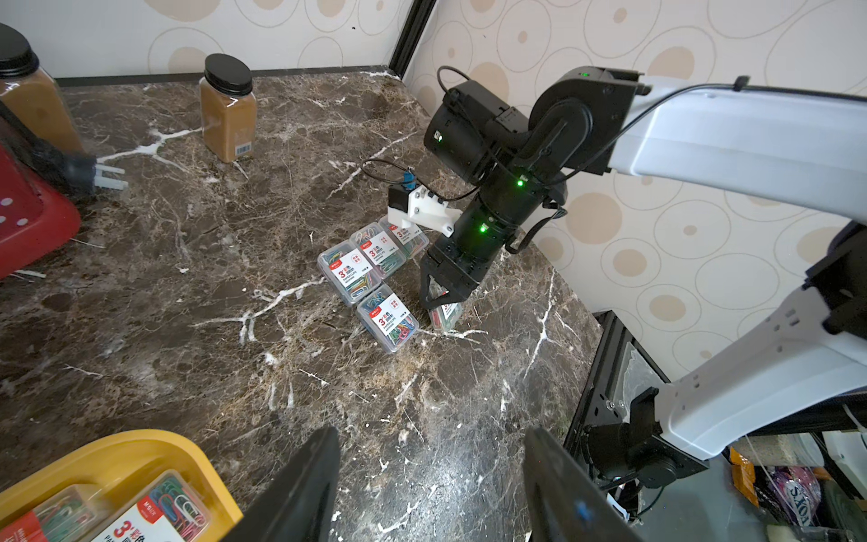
Is the marble located at (182, 326) still farther away than 80 mm along the line the tool tip is pointing? (Y/N)
=> Y.
From the wrist camera view, is the marble located at (182, 326) on the gripper's left side? (Y/N)
=> Y.
